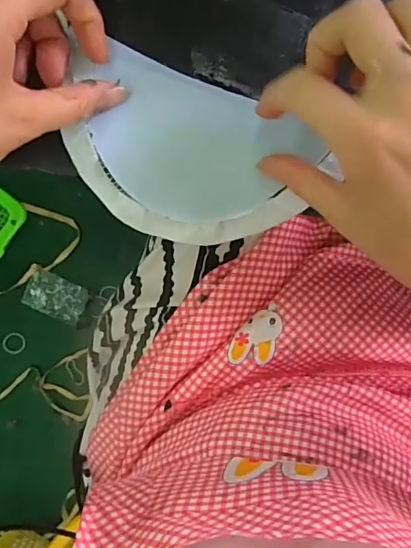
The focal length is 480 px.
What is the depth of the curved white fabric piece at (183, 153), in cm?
26.7
